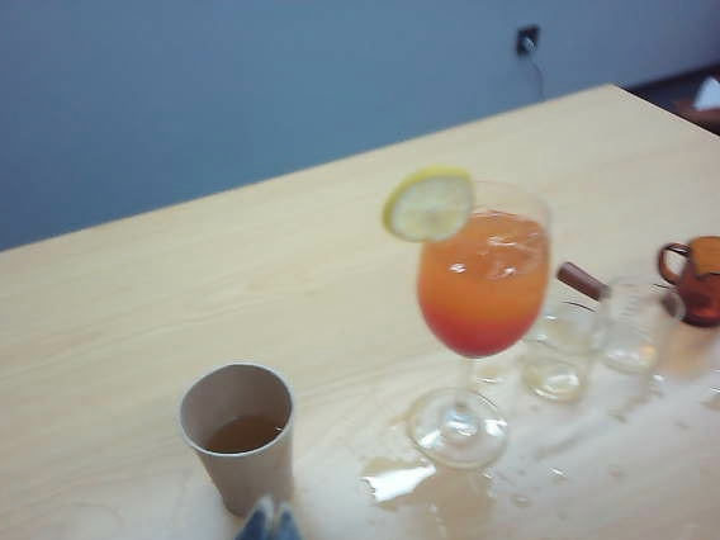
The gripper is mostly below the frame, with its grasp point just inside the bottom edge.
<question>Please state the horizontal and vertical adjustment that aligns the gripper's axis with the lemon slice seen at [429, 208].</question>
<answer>6.4 centimeters to the right, 2.8 centimeters down.</answer>
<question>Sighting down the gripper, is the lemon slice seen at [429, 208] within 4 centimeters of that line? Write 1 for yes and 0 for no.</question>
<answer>0</answer>
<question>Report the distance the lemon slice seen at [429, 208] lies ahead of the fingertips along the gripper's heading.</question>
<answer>~24.0 centimeters.</answer>
